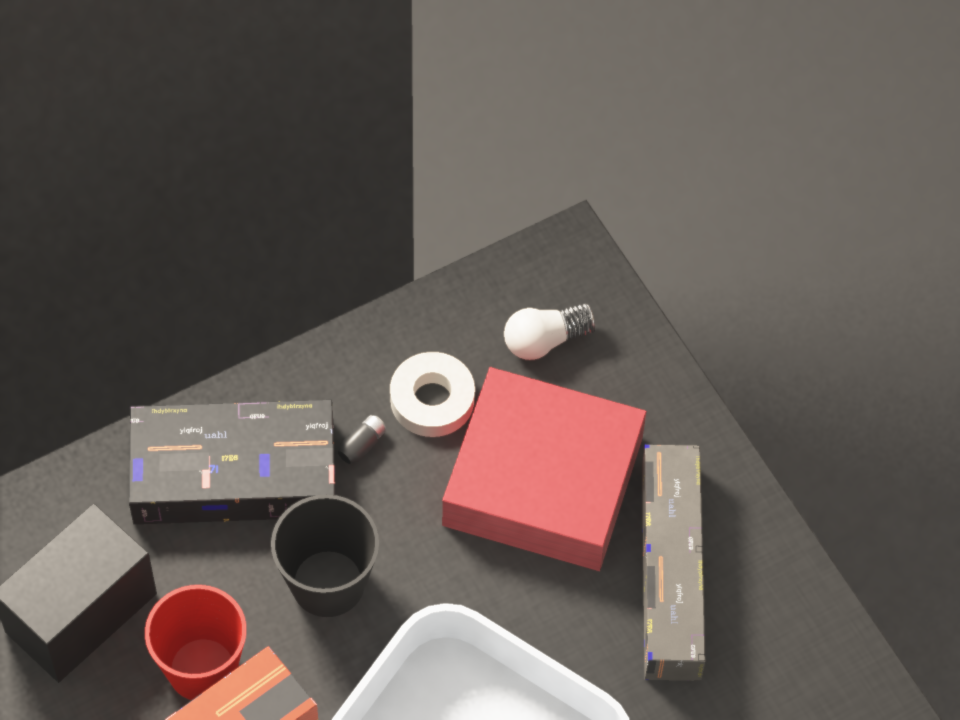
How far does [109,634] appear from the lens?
2.20 m

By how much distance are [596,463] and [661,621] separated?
143 millimetres

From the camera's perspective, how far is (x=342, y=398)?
2.31m

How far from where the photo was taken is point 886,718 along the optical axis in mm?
2181

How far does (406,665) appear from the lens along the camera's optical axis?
2.19 metres

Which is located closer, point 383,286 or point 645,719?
point 645,719

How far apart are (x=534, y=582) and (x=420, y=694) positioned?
0.439 ft

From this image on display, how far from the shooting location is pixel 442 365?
2.31 m

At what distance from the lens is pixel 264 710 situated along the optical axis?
6.864ft

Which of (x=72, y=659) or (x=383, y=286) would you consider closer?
(x=72, y=659)

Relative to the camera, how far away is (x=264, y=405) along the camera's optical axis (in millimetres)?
2261

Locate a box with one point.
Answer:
(543, 468)

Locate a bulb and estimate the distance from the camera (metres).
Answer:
(545, 329), 2.303 metres

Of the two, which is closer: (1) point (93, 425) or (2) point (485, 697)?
(2) point (485, 697)

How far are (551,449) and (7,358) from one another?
0.78 m

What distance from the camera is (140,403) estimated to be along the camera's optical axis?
301.6 centimetres

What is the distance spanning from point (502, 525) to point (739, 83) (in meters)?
1.31

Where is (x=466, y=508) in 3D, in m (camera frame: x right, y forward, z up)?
(-0.011, 2.213, -0.118)

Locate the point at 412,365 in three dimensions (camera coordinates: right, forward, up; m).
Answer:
(-0.056, 2.306, -0.005)
